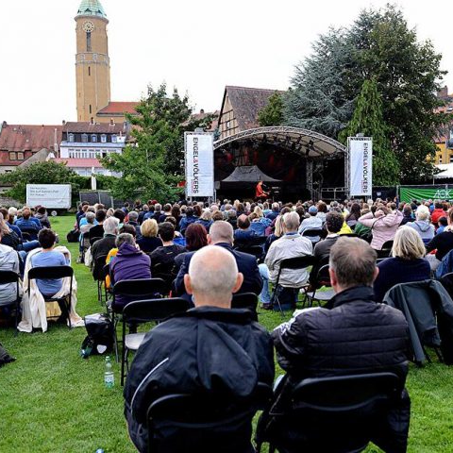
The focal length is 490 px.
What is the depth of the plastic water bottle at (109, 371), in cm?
435.2
